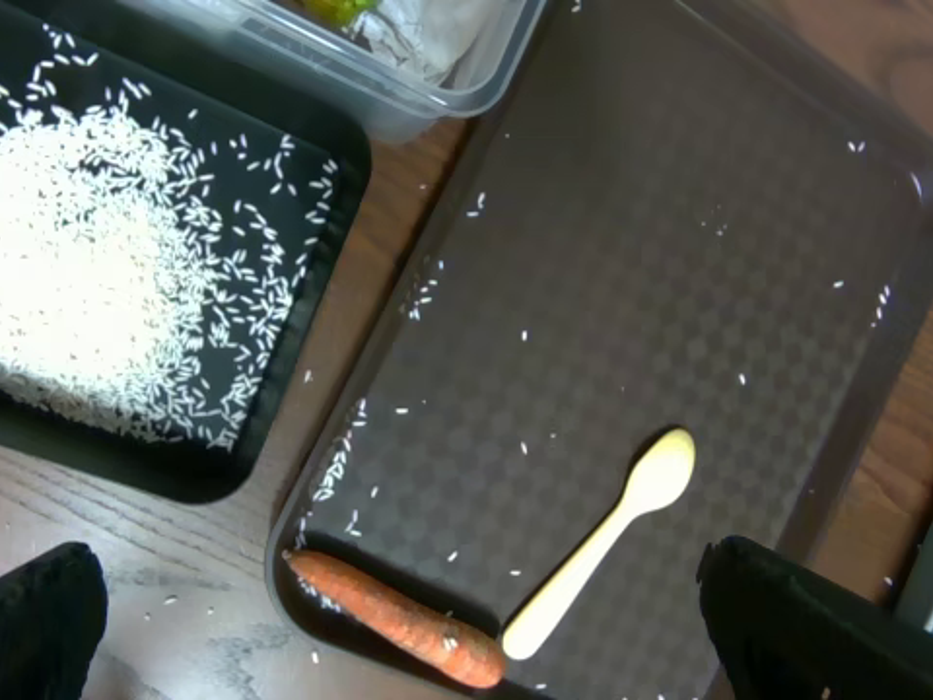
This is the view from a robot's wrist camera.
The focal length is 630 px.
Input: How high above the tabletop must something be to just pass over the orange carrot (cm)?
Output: 2.3
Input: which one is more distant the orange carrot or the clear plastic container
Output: orange carrot
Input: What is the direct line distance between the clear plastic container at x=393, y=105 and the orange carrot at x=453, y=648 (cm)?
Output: 26.5
